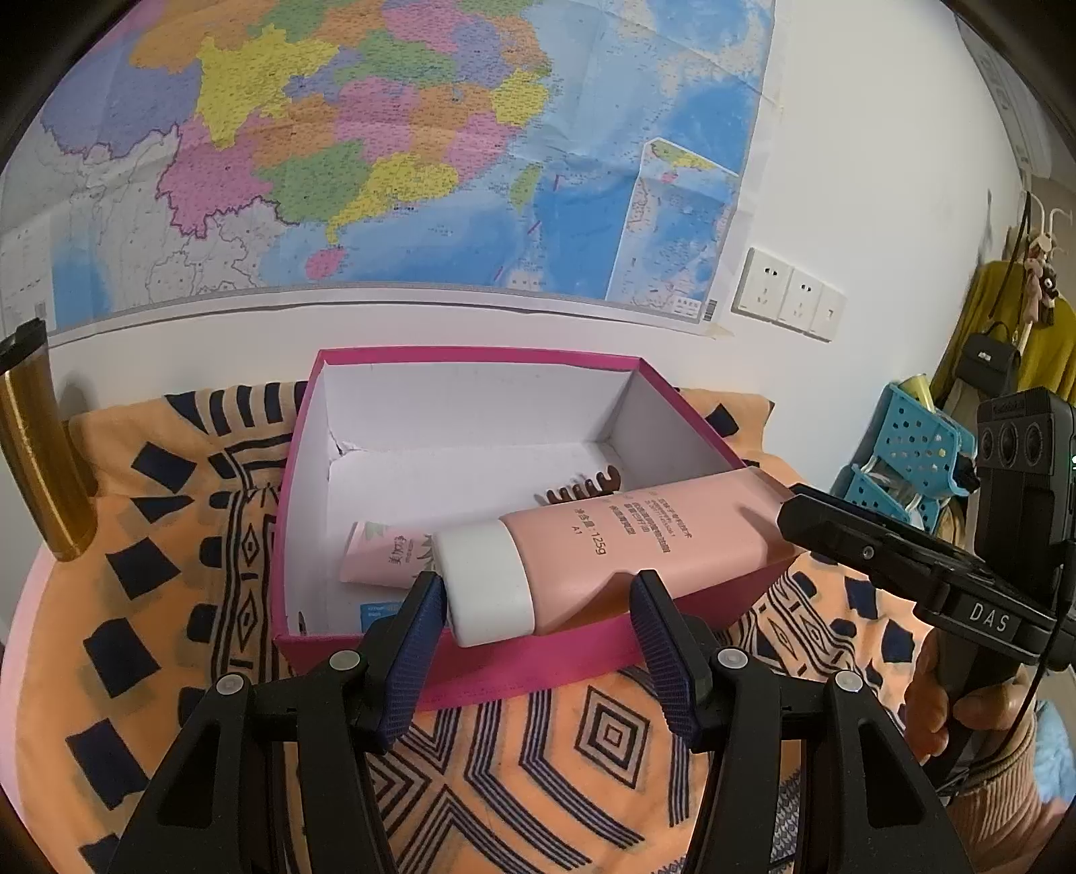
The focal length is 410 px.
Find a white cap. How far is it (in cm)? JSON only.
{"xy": [479, 565], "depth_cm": 11.4}
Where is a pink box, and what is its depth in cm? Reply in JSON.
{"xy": [428, 438], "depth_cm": 36.9}
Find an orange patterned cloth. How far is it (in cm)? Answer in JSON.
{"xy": [569, 778], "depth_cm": 18.5}
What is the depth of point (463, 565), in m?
0.114
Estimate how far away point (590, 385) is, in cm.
38.5
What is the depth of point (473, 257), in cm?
33.2
